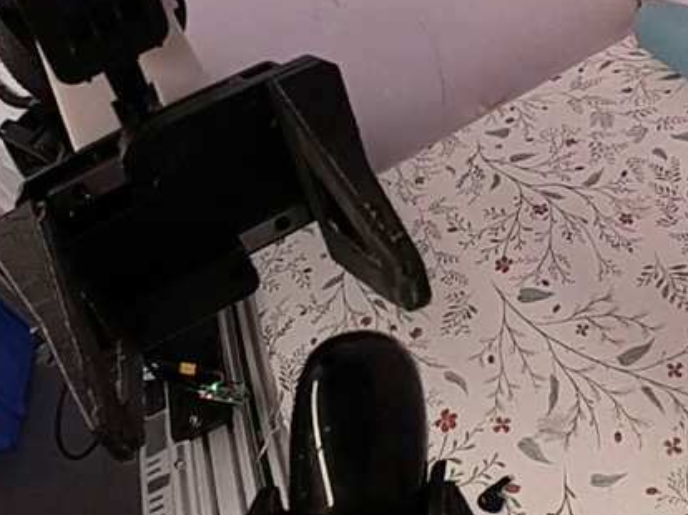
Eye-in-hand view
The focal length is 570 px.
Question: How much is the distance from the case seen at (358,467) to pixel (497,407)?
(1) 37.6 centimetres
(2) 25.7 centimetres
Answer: 1

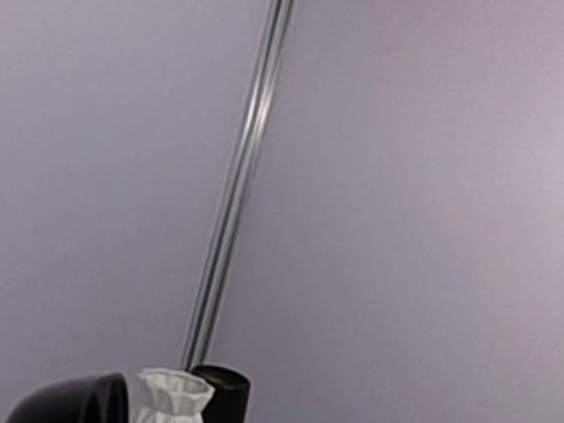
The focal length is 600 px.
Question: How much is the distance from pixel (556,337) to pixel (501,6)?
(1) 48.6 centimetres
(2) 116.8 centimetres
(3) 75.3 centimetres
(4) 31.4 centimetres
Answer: 1

